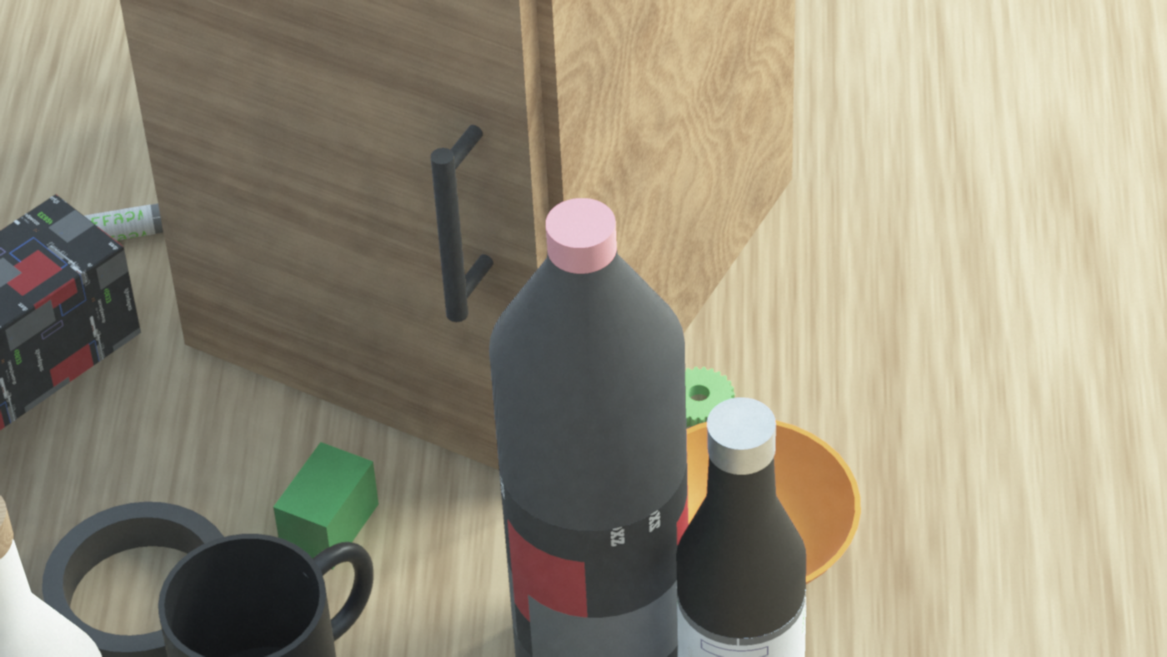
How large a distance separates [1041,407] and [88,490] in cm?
50.8

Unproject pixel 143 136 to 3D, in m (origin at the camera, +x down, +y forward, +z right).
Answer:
(-0.113, 1.876, -0.258)

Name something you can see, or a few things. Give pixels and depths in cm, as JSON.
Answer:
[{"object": "mug", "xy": [258, 599], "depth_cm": 158.5}]

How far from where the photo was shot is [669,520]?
1485mm

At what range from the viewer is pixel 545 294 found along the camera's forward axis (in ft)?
4.577

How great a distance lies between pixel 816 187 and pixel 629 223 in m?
0.235

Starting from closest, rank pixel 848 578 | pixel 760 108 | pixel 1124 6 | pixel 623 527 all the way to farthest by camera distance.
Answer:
pixel 623 527, pixel 848 578, pixel 760 108, pixel 1124 6

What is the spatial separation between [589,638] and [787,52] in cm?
39.1

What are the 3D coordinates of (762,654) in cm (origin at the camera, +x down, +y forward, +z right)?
(15.1, 147.9, 8.3)

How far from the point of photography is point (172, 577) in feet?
5.036

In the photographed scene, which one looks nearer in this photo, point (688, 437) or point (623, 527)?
point (623, 527)

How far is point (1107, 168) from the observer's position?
182.9 centimetres

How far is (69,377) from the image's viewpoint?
1.742 m

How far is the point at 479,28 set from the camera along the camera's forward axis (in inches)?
57.21

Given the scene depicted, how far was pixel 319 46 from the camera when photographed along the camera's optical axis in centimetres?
152.0

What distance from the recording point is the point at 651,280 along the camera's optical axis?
1.679m

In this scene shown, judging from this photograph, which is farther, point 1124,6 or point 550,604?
point 1124,6

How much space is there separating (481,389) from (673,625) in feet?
0.588
